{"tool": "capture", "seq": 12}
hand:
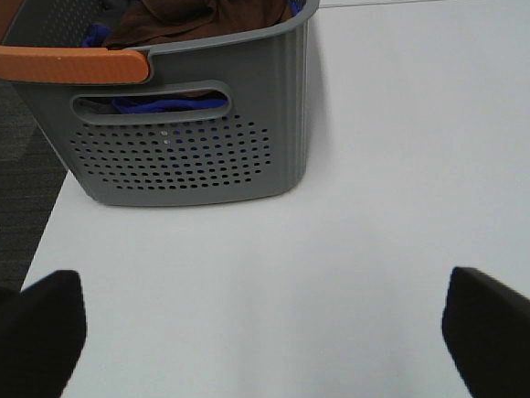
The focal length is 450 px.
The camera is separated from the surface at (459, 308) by 12 cm.
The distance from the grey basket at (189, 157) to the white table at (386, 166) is 21 cm.
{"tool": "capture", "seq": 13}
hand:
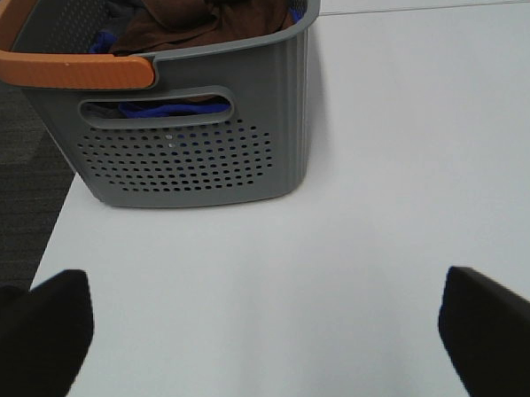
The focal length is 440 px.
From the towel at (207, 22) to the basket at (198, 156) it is 22 cm.
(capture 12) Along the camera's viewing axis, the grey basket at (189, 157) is 39 cm out.
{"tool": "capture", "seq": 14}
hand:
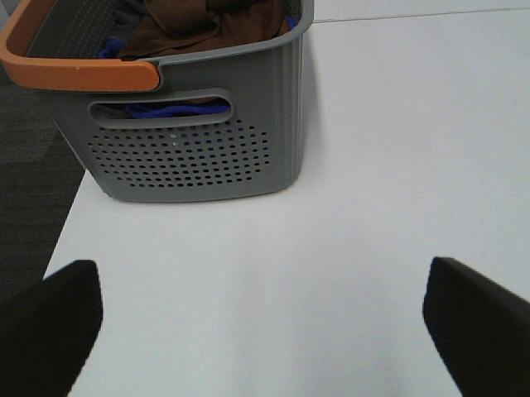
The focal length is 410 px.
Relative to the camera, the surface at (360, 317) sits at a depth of 36 cm.
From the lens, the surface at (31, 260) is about 127 cm away.
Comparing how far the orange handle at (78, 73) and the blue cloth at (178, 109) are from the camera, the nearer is the orange handle.
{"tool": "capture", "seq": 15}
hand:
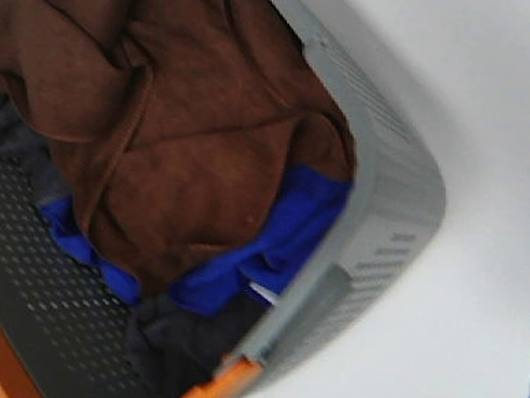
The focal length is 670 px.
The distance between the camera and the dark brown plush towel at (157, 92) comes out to 49 cm.
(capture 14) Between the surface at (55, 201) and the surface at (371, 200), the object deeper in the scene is the surface at (55, 201).
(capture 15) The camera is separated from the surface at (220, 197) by 45 cm.
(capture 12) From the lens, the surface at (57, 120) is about 36 cm away.
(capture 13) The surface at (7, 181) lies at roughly 150 cm from the camera.
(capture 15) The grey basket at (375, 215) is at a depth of 30 cm.
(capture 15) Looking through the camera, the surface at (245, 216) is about 43 cm away.
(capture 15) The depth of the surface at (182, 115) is 48 cm.
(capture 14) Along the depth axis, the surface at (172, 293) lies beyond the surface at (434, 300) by 27 cm.
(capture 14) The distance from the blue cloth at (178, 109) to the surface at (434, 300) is 28 cm.
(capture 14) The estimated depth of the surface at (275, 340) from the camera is 35 cm.
